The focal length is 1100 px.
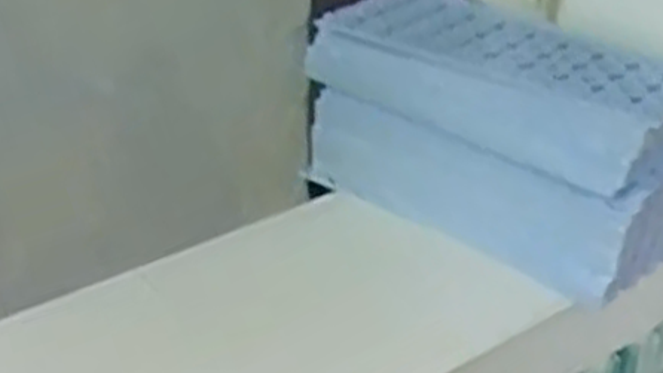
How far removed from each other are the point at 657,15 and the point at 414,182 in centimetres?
16.3

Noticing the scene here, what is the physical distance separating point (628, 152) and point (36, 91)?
1.663 ft

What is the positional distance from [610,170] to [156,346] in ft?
0.775

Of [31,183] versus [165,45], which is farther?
[165,45]

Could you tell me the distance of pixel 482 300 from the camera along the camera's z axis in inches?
22.84

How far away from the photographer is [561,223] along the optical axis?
0.526 metres

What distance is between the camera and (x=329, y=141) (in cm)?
60.1

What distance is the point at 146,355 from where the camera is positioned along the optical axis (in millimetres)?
549

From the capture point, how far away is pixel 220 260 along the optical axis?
21.41 inches

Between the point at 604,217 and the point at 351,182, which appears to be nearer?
the point at 604,217

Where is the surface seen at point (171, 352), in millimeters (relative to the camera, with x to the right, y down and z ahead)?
(-81, 84, 556)

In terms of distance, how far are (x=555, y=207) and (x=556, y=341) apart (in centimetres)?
6.3

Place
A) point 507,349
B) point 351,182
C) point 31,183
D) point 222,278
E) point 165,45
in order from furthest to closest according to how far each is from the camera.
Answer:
point 165,45 > point 31,183 > point 351,182 > point 222,278 > point 507,349

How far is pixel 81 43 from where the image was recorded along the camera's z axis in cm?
87.6

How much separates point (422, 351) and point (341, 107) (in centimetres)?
13.8

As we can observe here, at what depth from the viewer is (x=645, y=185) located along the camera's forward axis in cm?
49.8

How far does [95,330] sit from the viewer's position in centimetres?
53.2

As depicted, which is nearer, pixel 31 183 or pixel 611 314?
pixel 611 314

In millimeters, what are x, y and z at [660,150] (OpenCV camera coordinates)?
(151, -16, 503)

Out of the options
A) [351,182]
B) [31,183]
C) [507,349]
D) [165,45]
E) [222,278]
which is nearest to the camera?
[507,349]

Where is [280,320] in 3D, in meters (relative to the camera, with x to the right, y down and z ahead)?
(-0.026, 0.068, 0.563)

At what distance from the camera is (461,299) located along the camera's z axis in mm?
580

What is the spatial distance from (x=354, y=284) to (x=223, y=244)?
70mm
